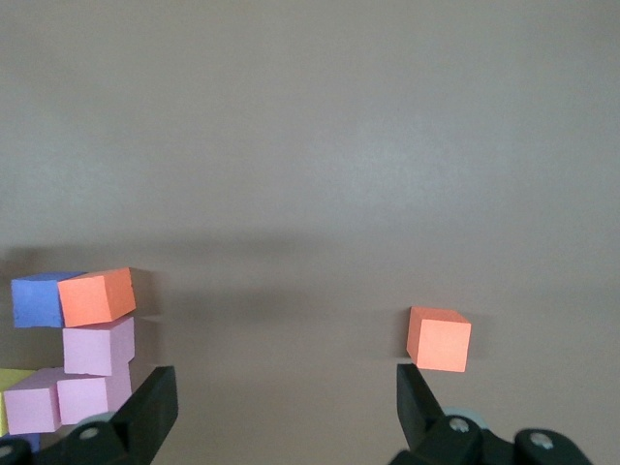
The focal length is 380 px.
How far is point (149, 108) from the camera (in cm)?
50.0
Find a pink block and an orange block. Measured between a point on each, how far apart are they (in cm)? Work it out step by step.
Pink block: at (87, 396), depth ≈ 47.4 cm
Orange block: at (438, 341), depth ≈ 45.0 cm
Offset across the image ≈ 44.6 cm
Depth offset = 47.4 − 45.0 = 2.4 cm
Distance = √(offset across the image² + depth offset²) = √(44.6² + 2.4²) = 44.7 cm
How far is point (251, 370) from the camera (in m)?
0.525
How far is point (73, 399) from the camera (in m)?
0.476
